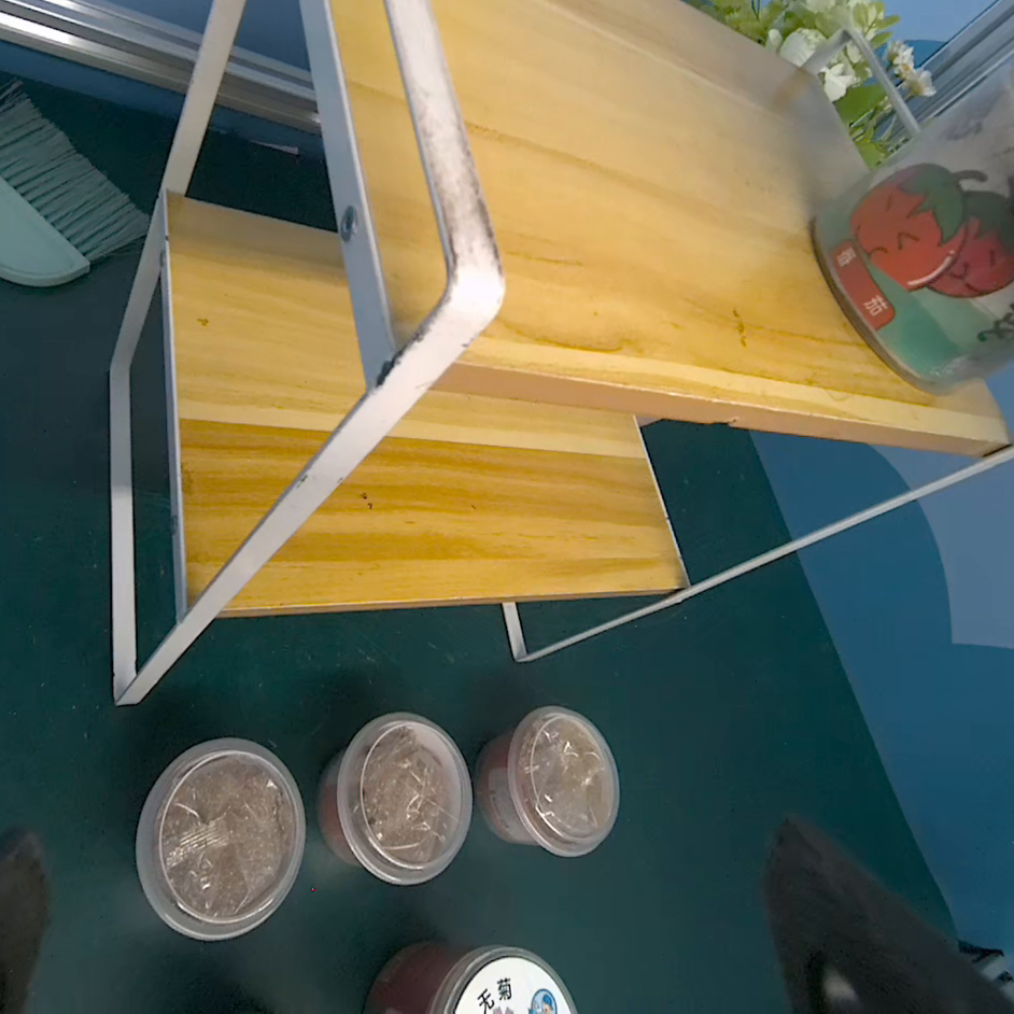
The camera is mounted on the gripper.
distance between the jar seen at 394,787 and the shelf board seen at 660,150 (inches) = 12.5
the jar seen at 394,787 aperture needed (inches) = 3.1
camera depth of the jar seen at 394,787 (inches) = 15.2
